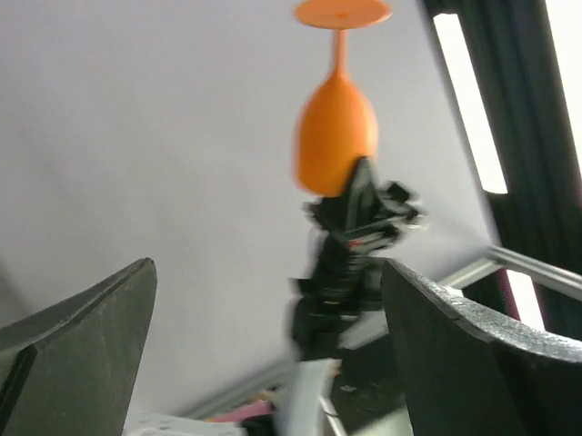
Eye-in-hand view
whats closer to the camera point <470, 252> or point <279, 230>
point <279, 230>

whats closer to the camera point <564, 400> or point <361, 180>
point <564, 400>

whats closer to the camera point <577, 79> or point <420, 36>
point <420, 36>

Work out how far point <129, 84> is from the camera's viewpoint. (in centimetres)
69.5

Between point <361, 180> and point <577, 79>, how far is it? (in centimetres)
194.6

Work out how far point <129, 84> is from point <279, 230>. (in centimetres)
39.8

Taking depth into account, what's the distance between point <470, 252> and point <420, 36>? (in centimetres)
50.1

